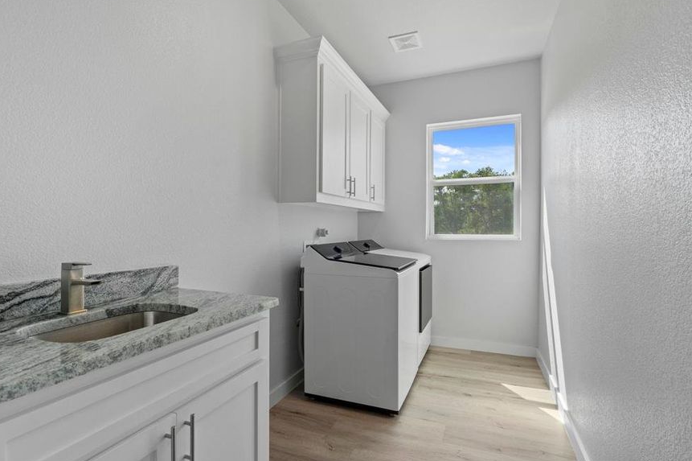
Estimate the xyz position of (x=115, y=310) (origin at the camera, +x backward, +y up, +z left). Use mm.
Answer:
(-1274, -274, 793)

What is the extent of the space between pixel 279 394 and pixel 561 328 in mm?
1871

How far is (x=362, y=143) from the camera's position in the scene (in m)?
3.10

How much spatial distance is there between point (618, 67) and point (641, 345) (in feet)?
3.17

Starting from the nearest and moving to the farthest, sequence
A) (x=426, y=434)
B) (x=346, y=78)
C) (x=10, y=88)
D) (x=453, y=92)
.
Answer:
(x=10, y=88)
(x=426, y=434)
(x=346, y=78)
(x=453, y=92)

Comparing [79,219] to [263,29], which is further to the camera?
[263,29]

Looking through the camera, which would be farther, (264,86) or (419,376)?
(419,376)

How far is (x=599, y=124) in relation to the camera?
1.53 meters

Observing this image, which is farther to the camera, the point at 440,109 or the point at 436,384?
the point at 440,109

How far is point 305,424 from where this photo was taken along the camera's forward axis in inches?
86.0

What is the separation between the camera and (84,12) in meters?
1.33

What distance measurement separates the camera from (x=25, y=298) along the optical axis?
1124 mm

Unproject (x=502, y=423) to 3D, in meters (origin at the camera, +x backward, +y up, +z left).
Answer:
(-2.20, -1.16, -0.95)

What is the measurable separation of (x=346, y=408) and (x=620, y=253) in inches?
71.4

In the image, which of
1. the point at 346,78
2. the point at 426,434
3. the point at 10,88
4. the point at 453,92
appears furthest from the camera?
the point at 453,92

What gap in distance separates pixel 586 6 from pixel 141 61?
2.04 m

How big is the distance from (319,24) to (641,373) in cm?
274

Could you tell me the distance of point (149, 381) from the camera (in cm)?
92

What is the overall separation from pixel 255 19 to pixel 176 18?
654mm

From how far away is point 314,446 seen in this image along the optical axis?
1969mm

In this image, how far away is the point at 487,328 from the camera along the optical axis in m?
3.43

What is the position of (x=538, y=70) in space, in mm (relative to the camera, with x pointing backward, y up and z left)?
(-3224, 1418, -1711)

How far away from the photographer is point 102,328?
4.01 feet
